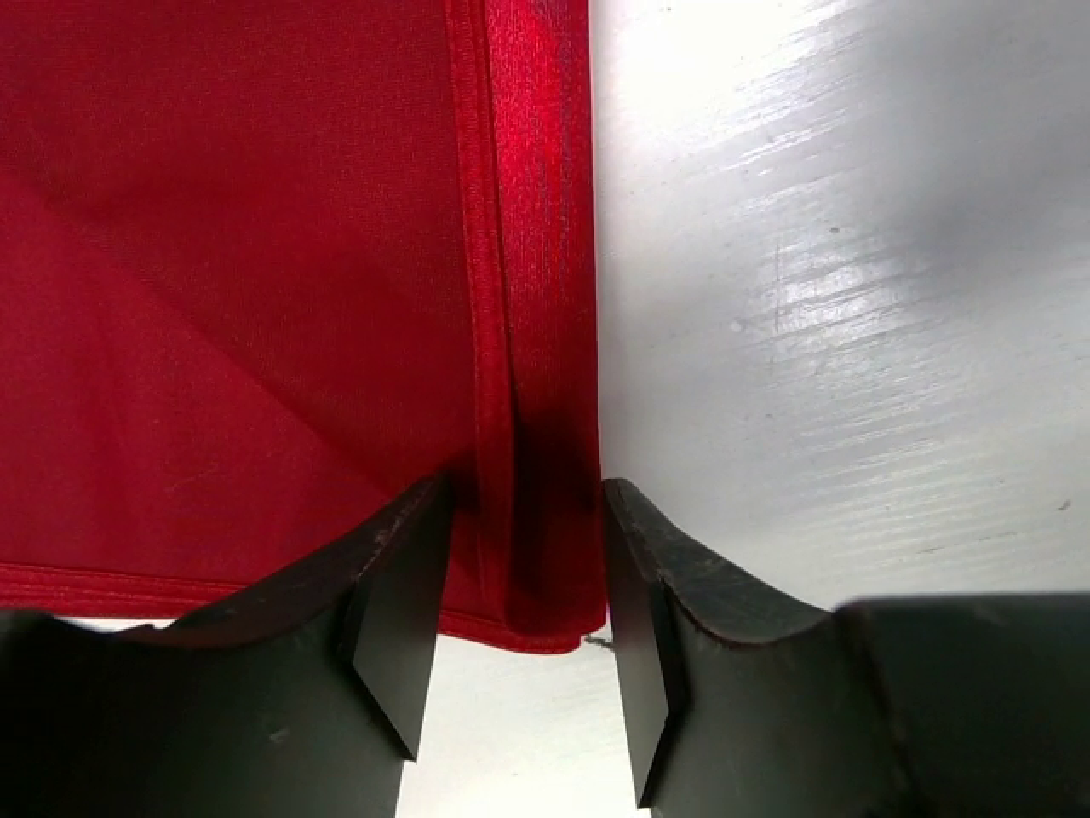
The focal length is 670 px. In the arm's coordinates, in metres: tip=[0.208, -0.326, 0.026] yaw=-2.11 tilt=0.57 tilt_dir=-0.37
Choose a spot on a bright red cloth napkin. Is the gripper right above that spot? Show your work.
Bright red cloth napkin: pixel (256, 256)
Where the gripper would land: (528, 476)
Offset right in the image ≈ -0.061 m
Offset up in the image ≈ 0.051 m
Image right, in the arm's axes = (cos(yaw), sin(yaw)) = (cos(-2.11), sin(-2.11)) = (-0.513, -0.858)
Image up, in the arm's axes = (-sin(yaw), cos(yaw)) = (0.858, -0.513)
Move = offset right · image right + offset up · image up = -0.061 · (-0.513, -0.858) + 0.051 · (0.858, -0.513) = (0.075, 0.026) m
Target = tip + move = (0.208, -0.326) + (0.075, 0.026) = (0.283, -0.300) m
Distance to move = √(0.075² + 0.026²) = 0.079 m
Lined up (within 0.02 m)? 0.079 ≥ 0.02, so no
